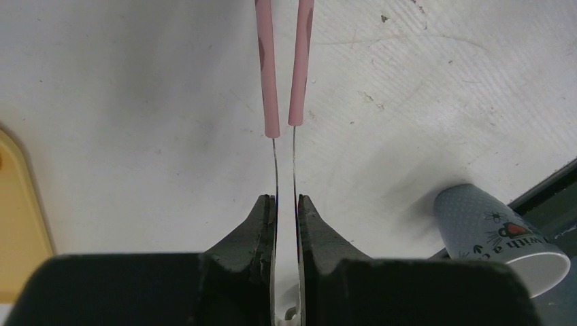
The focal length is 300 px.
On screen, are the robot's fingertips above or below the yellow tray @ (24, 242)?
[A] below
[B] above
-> [B] above
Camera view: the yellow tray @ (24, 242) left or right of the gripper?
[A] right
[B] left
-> [B] left
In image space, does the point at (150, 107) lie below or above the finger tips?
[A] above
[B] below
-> [A] above
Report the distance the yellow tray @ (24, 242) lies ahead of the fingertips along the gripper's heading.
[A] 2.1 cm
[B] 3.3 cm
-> [B] 3.3 cm
